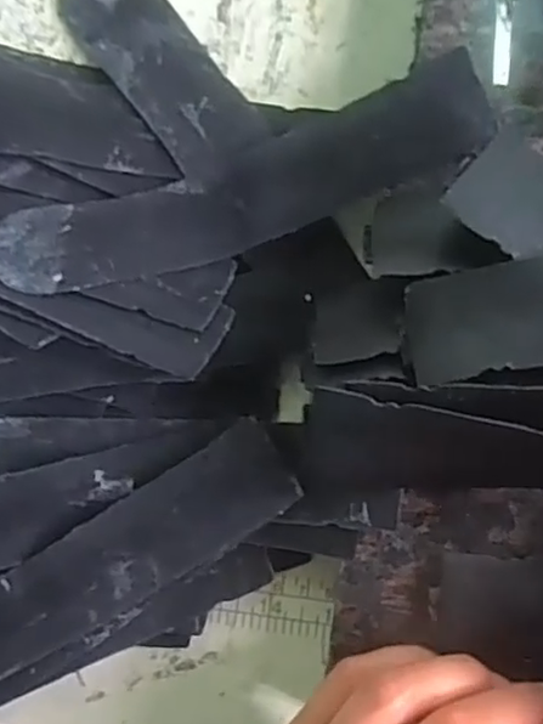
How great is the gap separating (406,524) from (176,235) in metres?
0.136

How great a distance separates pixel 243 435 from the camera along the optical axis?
267 mm

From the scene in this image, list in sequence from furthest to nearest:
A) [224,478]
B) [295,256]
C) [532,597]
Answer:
[295,256] → [224,478] → [532,597]

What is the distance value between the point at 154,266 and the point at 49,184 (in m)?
0.058

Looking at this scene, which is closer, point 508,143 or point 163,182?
point 508,143

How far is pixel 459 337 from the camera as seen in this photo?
236mm

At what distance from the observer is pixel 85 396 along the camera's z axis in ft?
0.956

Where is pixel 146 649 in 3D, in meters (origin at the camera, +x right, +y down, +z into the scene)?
(-0.048, 0.112, 0.289)

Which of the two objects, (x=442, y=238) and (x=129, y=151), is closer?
(x=442, y=238)

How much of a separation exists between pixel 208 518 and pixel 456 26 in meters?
0.194

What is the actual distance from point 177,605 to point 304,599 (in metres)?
0.047

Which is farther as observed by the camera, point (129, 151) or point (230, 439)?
point (129, 151)

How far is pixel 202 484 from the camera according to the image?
0.271m

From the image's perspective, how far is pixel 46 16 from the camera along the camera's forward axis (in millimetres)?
334

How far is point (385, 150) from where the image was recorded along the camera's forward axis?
0.275 m

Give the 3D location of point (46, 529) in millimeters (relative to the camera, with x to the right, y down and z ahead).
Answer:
(-82, 64, 289)

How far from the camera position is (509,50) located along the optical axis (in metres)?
0.269

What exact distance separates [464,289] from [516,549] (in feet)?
0.298

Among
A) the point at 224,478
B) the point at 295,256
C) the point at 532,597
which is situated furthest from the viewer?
the point at 295,256

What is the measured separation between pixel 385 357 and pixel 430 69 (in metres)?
0.105

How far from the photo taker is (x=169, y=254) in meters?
0.292

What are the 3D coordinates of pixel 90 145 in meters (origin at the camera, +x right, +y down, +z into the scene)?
(-0.065, -0.079, 0.311)

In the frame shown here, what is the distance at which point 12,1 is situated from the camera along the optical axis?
1.102ft
